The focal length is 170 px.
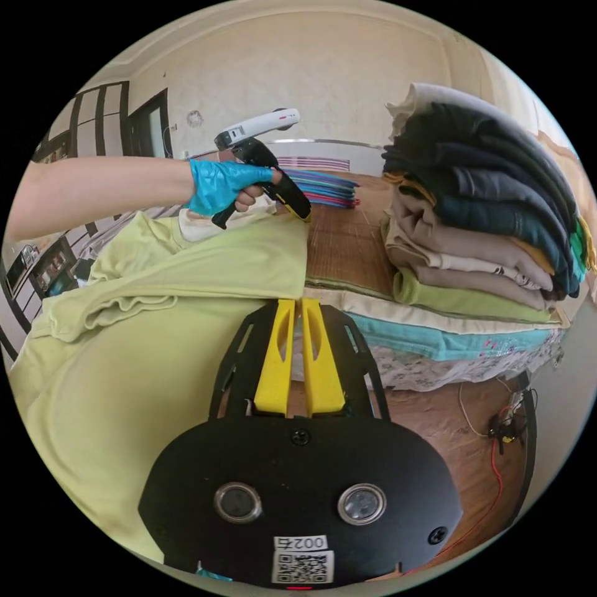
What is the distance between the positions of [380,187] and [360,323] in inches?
50.51

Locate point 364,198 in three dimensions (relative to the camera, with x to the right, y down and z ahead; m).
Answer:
(0.309, -0.490, 0.716)

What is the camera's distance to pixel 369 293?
25.2 cm

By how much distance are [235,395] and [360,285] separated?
24.4 centimetres

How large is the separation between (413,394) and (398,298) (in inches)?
26.14

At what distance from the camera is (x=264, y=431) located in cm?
4.5

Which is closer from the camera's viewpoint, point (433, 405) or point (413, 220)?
point (413, 220)

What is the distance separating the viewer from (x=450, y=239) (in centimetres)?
16.6

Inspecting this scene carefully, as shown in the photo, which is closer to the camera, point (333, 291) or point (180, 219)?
point (333, 291)

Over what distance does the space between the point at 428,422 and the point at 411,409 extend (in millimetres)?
107

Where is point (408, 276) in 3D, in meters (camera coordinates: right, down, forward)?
(0.158, -0.035, 0.224)

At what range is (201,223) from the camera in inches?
15.17

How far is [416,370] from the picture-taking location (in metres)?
0.317

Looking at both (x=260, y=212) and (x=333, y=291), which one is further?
(x=260, y=212)

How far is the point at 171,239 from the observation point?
0.375 metres

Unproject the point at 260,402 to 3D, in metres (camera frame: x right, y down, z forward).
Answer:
(-0.015, 0.039, 0.059)

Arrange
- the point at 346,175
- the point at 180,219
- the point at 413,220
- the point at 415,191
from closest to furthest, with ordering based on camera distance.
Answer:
the point at 415,191
the point at 413,220
the point at 180,219
the point at 346,175

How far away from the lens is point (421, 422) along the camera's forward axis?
52.0 cm

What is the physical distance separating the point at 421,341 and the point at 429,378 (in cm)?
19.4

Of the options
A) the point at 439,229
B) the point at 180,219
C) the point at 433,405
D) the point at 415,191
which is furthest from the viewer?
the point at 433,405

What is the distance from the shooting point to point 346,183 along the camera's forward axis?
1.498ft

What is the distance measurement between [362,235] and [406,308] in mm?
233

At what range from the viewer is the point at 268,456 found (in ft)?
0.126
